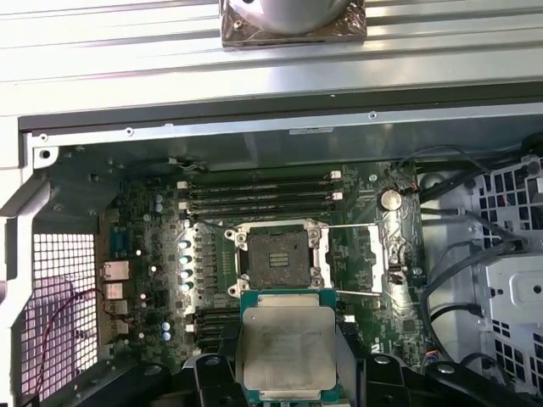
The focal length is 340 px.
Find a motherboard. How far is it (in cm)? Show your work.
Location: (202, 237)
Endpoints: (109, 276), (422, 263)
Size in the image = √((422 - 109)² + (276 - 263)²) = 313 px
Actual size ≈ 29.6 cm
Distance = focal length × actual size / size in the image = 340 × 29.6 / 313 = 32.2 cm
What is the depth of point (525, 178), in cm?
27.3
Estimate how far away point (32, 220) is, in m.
0.20
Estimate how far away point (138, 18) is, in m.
0.38
